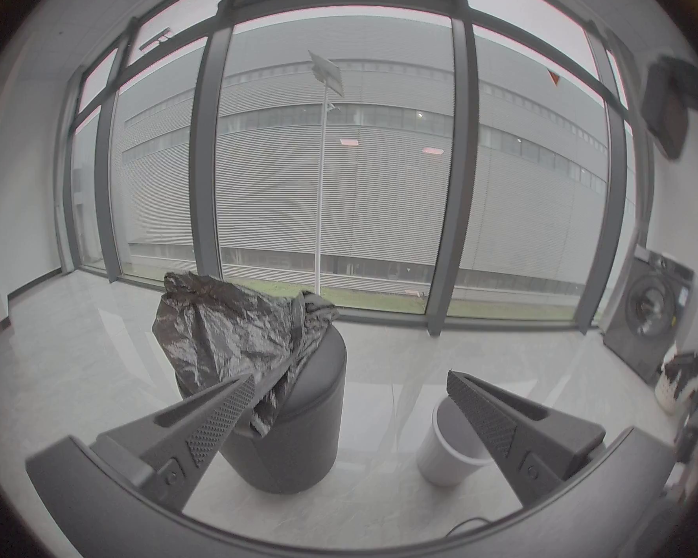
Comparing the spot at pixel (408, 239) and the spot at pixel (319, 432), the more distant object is the spot at pixel (408, 239).
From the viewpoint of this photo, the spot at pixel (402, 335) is 111.0 cm away.
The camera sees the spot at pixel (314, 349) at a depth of 34.0 cm.
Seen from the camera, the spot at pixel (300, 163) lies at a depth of 99.8 cm.
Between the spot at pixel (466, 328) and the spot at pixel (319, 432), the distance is 118.7 cm.
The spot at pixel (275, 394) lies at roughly 25.2 cm from the camera.
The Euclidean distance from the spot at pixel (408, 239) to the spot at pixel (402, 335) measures 54.5 cm.
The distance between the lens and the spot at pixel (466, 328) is 118.1 cm.
